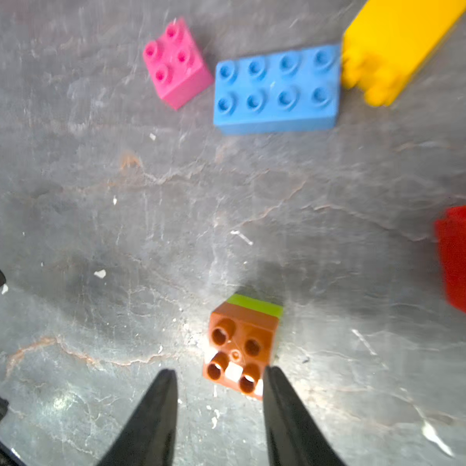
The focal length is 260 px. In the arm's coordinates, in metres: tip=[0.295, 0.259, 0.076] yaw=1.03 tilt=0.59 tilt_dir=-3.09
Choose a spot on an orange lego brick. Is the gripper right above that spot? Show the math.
Orange lego brick: at (244, 326)
Going straight down, the gripper lands at: (240, 352)
Gap right in the picture: about 0.001 m
Gap up in the picture: about 0.010 m
Picture right, in the arm's axes = (cos(yaw), sin(yaw)) = (cos(1.03), sin(1.03)) = (0.515, 0.857)
Picture up, in the arm's axes = (-sin(yaw), cos(yaw)) = (-0.857, 0.515)
Move = gap right * picture right + gap up * picture up = 0.001 * (0.515, 0.857) + 0.010 * (-0.857, 0.515) = (-0.008, 0.006) m
New position = tip + move = (0.295, 0.259) + (-0.008, 0.006) = (0.287, 0.265) m
Length of the move = sqrt((-0.008)^2 + 0.006^2) = 0.010 m
Lined up (within 0.02 m)? 0.010 < 0.02, so yes
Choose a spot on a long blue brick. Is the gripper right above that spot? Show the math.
Long blue brick: at (277, 91)
Going straight down, the gripper lands at: (240, 352)
Gap right in the picture: about 0.014 m
Gap up in the picture: about 0.119 m
Picture right, in the arm's axes = (cos(yaw), sin(yaw)) = (cos(1.03), sin(1.03)) = (0.515, 0.857)
Picture up, in the arm's axes = (-sin(yaw), cos(yaw)) = (-0.857, 0.515)
Move = gap right * picture right + gap up * picture up = 0.014 * (0.515, 0.857) + 0.119 * (-0.857, 0.515) = (-0.095, 0.073) m
New position = tip + move = (0.295, 0.259) + (-0.095, 0.073) = (0.200, 0.332) m
Length of the move = sqrt((-0.095)^2 + 0.073^2) = 0.120 m
Lined up (within 0.02 m)? 0.120 >= 0.02, so no
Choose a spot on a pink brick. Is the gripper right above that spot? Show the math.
Pink brick: at (181, 76)
Going straight down, the gripper lands at: (240, 352)
Gap right in the picture: about -0.042 m
Gap up in the picture: about 0.137 m
Picture right, in the arm's axes = (cos(yaw), sin(yaw)) = (cos(1.03), sin(1.03)) = (0.515, 0.857)
Picture up, in the arm's axes = (-sin(yaw), cos(yaw)) = (-0.857, 0.515)
Move = gap right * picture right + gap up * picture up = -0.042 * (0.515, 0.857) + 0.137 * (-0.857, 0.515) = (-0.139, 0.035) m
New position = tip + move = (0.295, 0.259) + (-0.139, 0.035) = (0.156, 0.294) m
Length of the move = sqrt((-0.139)^2 + 0.035^2) = 0.143 m
Lined up (within 0.02 m)? 0.143 >= 0.02, so no
